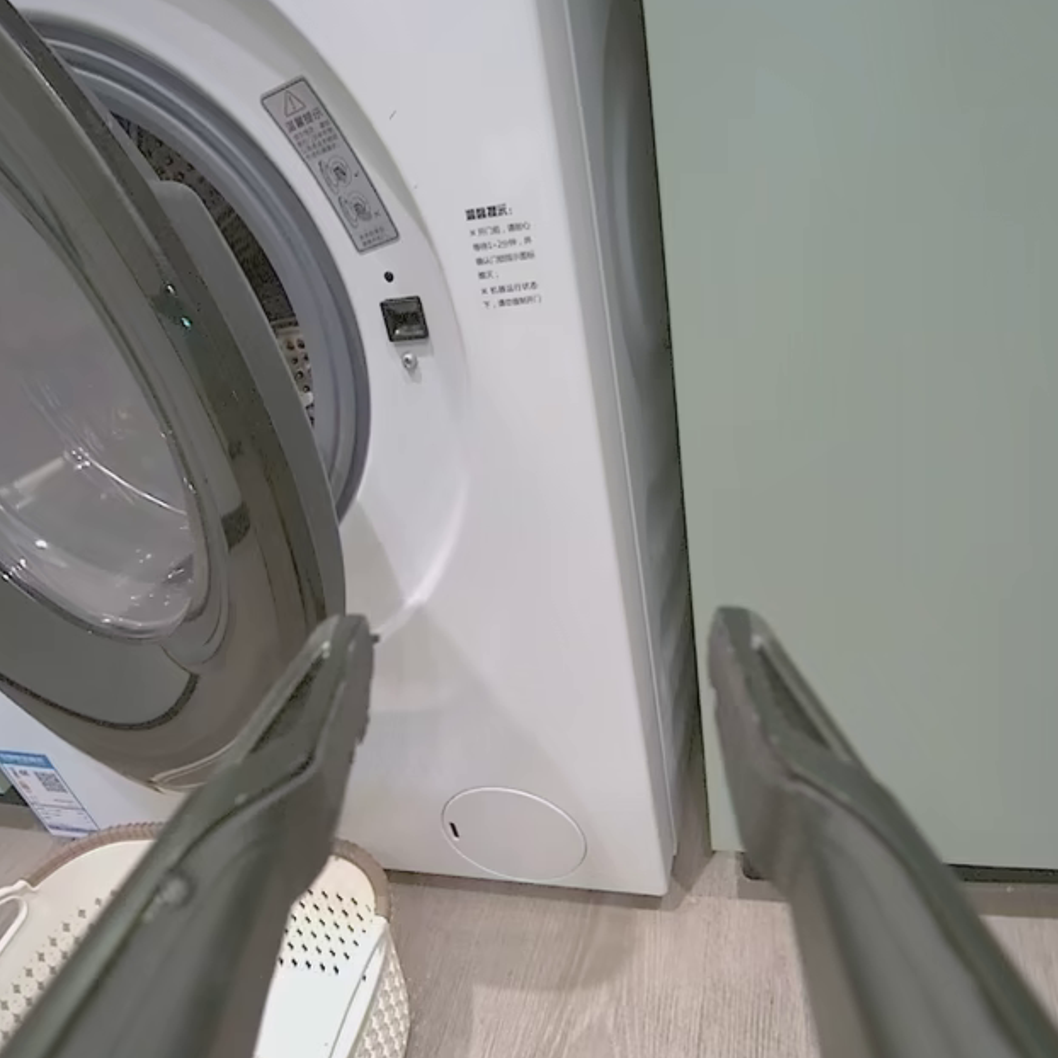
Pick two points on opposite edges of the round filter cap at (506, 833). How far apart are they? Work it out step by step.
Physical span ~ 11.0 cm
Edges: (441, 824), (587, 846)
Span in pixels = sqrt((587 - 441)**2 + (846 - 824)**2) = 148 px
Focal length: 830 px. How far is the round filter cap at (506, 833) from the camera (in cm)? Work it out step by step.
Depth = focal length * physical span / span in pixels = 830 * 11.0 / 148 = 61.7 cm
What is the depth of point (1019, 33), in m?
0.30
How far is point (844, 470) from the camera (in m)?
0.41
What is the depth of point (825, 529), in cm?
42.9
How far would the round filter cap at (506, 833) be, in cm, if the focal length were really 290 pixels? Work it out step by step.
Depth = focal length * physical span / span in pixels = 290 * 11.0 / 148 = 21.6 cm
